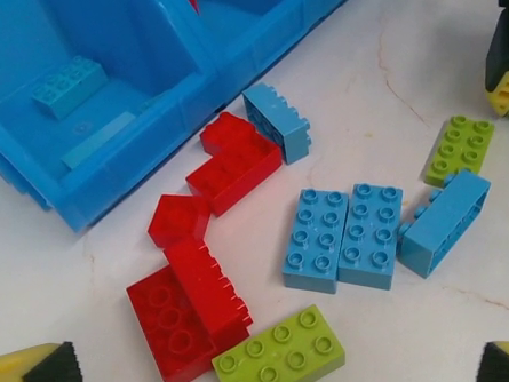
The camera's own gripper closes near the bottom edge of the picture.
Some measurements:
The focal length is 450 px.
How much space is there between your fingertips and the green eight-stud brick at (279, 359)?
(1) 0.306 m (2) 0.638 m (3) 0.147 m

(3) 0.147 m

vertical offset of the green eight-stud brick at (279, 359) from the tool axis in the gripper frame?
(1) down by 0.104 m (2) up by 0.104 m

(1) down by 0.104 m

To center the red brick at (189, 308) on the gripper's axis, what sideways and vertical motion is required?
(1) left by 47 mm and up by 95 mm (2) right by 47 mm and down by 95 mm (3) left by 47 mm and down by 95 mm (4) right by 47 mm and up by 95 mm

(3) left by 47 mm and down by 95 mm

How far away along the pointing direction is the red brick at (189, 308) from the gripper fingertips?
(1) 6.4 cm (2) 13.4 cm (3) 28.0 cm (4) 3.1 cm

(2) 13.4 cm

